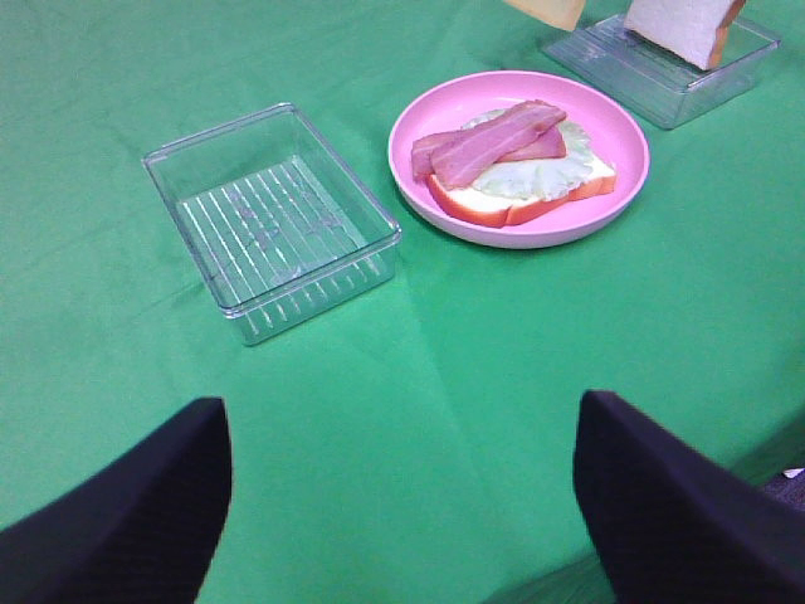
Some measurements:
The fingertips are 243 mm off the table.
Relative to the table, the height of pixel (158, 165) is 40 mm.
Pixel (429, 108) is 24 mm above the table.
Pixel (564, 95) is 24 mm above the table.
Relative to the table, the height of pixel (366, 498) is 0 mm.
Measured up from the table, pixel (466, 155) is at 32 mm.
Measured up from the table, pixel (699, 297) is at 0 mm.
